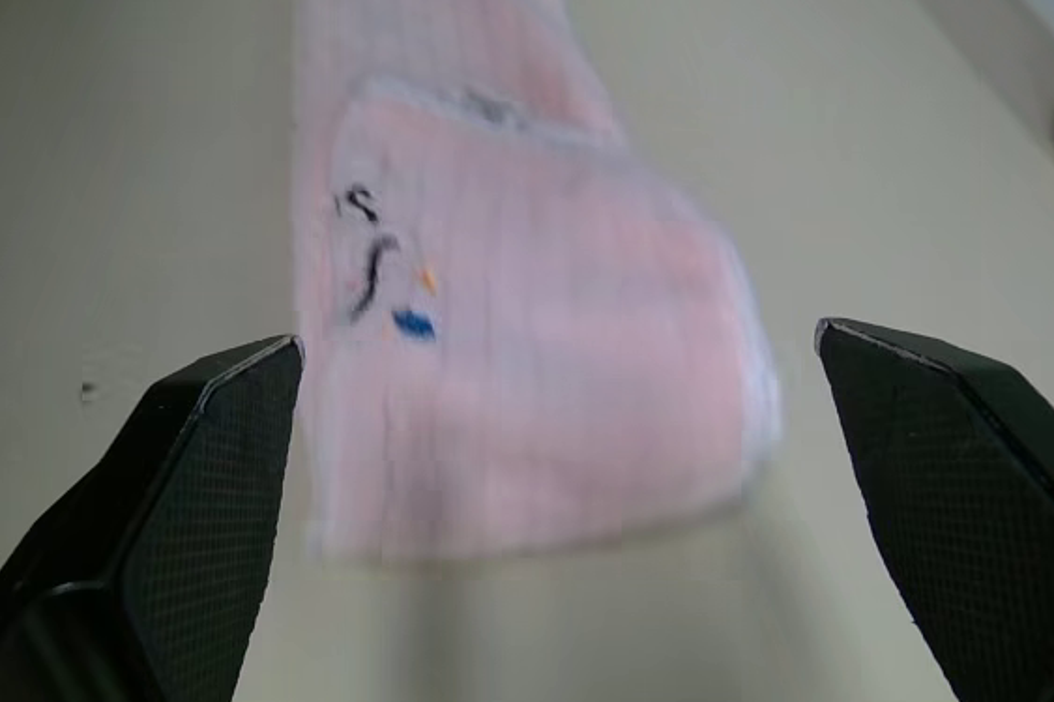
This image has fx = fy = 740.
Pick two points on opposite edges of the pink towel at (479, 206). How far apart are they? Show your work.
Real size ≈ 12.7 cm
Edge pixels: (296, 213), (684, 199)
Size in the image = √((684 - 296)² + (213 - 199)²) = 388 px
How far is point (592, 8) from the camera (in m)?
0.377
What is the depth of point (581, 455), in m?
0.200
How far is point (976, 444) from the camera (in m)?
0.070
